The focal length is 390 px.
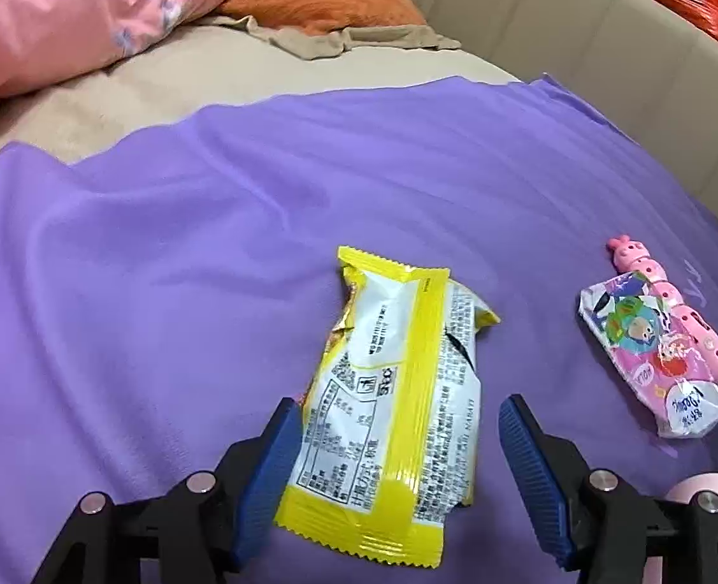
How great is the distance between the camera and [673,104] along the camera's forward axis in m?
0.51

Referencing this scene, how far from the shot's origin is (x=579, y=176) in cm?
35.6

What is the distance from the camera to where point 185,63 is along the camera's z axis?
362 mm

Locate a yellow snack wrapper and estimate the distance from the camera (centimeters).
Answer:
(397, 408), 11.8 centimeters

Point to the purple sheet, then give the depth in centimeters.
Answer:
[180,236], 16.4 centimeters

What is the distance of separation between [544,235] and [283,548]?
0.24m

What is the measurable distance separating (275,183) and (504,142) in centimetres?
25.9

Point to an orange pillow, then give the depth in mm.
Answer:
(314, 0), 490 mm

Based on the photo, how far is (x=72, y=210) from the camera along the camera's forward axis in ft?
0.43

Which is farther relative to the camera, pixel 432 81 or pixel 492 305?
pixel 432 81

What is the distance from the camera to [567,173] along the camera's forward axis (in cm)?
35.3

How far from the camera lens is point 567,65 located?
62.6 centimetres

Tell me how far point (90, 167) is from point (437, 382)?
241mm

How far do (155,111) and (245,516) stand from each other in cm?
32.2

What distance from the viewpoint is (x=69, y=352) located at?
106 millimetres

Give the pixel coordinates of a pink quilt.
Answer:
[21, 13]

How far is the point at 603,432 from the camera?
14.8 cm

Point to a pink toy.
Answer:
(674, 306)

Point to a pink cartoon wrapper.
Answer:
(652,363)

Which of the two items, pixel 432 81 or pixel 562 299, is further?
pixel 432 81

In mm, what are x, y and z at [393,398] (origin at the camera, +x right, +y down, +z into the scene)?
(11, 33, 120)

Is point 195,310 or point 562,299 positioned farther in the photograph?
point 562,299

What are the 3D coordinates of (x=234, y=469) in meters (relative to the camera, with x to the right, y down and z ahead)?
(-0.029, 0.040, 0.080)
